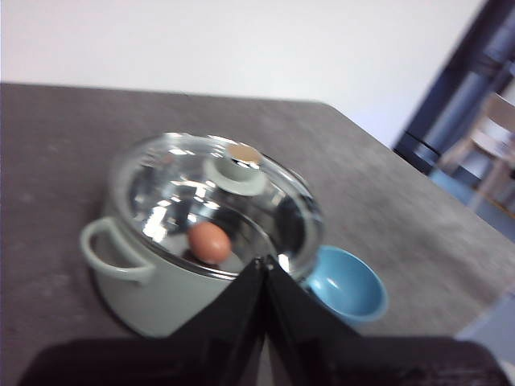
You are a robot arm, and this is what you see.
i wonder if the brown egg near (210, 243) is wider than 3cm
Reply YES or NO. YES
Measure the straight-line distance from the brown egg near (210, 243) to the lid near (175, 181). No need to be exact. 10cm
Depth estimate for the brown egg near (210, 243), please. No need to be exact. 41cm
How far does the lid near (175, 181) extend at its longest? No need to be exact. 23cm
